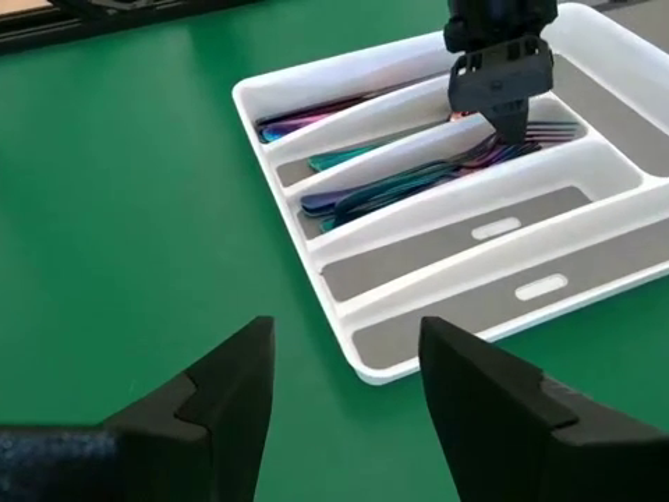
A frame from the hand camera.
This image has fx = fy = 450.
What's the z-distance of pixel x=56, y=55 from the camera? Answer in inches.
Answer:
Somewhere near 20.7 inches.
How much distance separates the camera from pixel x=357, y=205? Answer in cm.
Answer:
Its depth is about 37.4 centimetres.
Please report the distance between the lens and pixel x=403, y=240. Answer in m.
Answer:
Estimated at 0.357 metres.
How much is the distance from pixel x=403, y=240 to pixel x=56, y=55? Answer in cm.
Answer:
Looks like 48.6 centimetres.
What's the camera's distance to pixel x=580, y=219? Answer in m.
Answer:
I'd say 0.333 metres.
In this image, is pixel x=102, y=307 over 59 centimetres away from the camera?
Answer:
no
